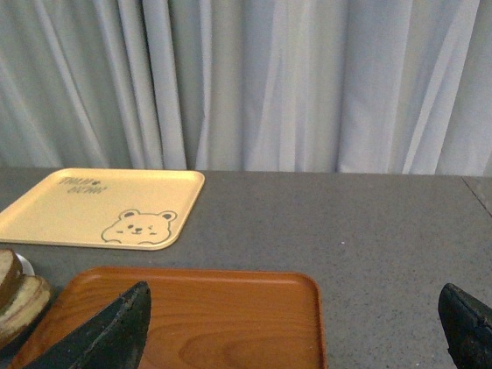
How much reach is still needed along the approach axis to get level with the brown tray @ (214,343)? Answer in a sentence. Ignoring sideways offset, the brown tray @ (214,343) is ahead of the fingertips along the gripper's pointing direction by 0.172 m.
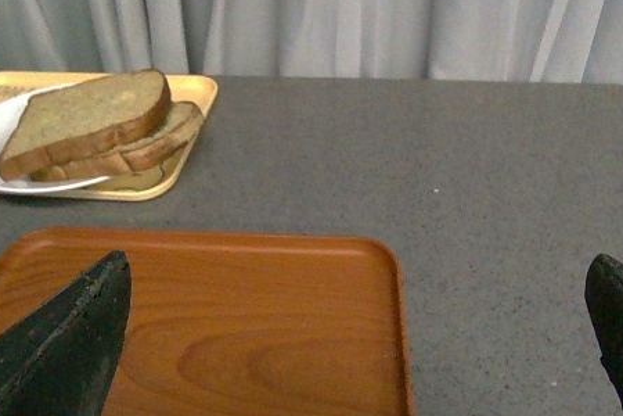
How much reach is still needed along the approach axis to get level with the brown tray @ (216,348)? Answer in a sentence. Ignoring sideways offset, the brown tray @ (216,348) is ahead of the fingertips along the gripper's pointing direction by 0.172 m.
